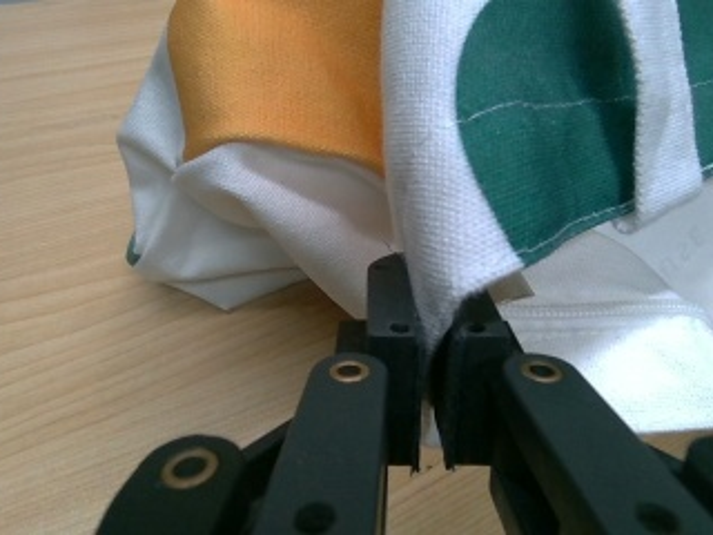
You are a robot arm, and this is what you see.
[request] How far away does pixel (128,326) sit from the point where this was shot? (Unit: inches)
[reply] 7.9 inches
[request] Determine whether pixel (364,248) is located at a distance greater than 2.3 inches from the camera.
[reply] yes
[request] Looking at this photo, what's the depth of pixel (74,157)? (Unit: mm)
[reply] 274 millimeters
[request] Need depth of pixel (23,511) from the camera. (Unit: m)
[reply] 0.154 meters
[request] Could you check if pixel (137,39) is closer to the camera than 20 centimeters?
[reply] no
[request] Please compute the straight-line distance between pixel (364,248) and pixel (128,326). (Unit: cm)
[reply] 11.8 centimeters
